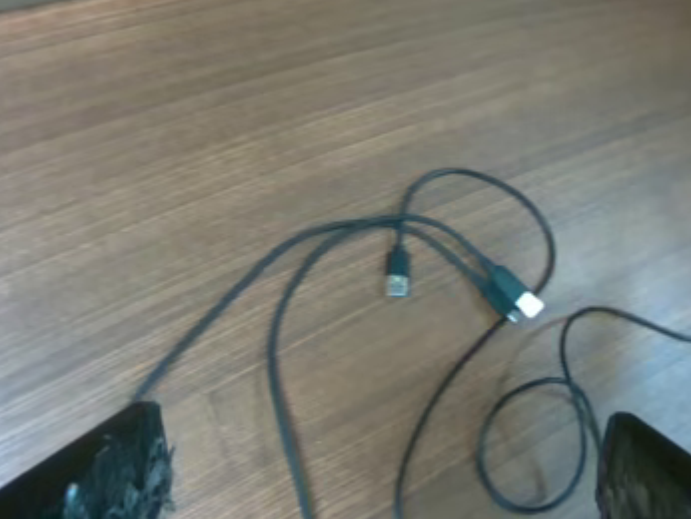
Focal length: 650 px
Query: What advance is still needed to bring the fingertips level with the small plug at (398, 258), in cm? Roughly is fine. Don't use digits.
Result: Thirty centimetres.
